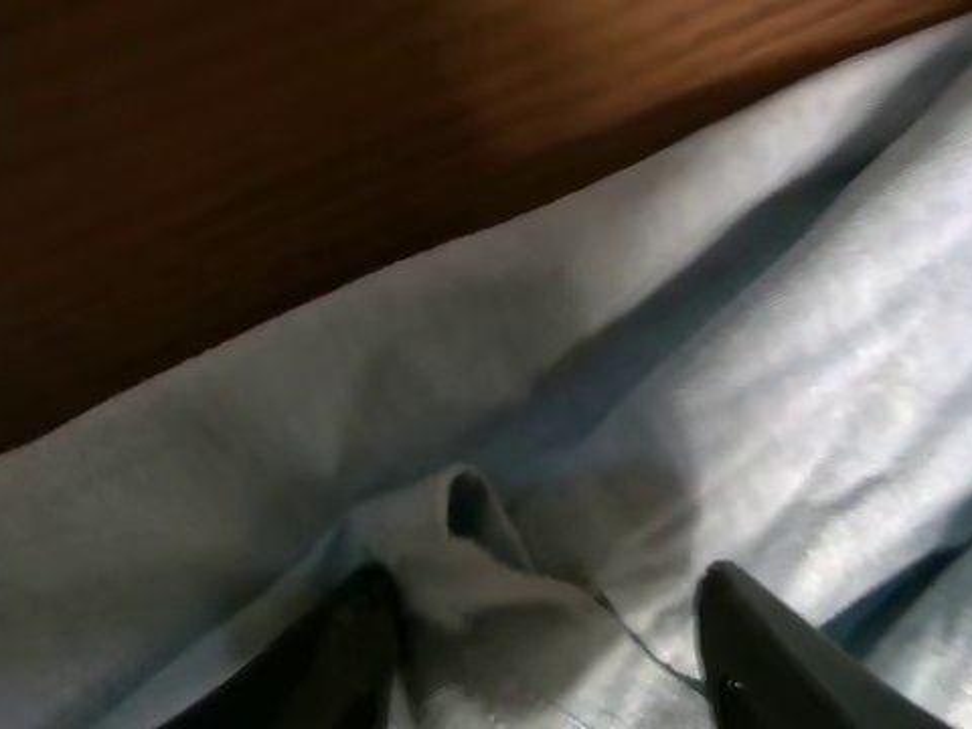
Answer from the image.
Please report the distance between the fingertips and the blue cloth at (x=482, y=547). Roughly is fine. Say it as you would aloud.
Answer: one centimetre
